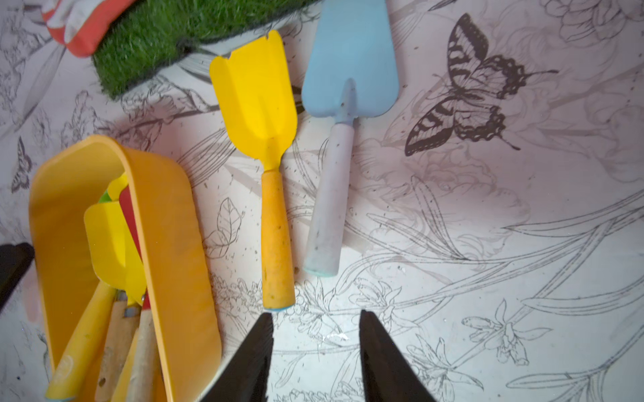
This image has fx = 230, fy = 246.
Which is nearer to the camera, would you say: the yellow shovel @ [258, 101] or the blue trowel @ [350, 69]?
The blue trowel is the nearer one.
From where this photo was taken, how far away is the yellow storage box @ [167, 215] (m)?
Maybe 0.195 m.
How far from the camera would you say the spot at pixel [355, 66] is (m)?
Roughly 0.166 m from the viewpoint.
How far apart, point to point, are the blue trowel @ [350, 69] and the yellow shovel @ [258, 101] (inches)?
Best guess: 3.2 in.
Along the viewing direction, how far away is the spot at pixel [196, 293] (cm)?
20.0 cm or so.
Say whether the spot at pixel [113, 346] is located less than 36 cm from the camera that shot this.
Yep.
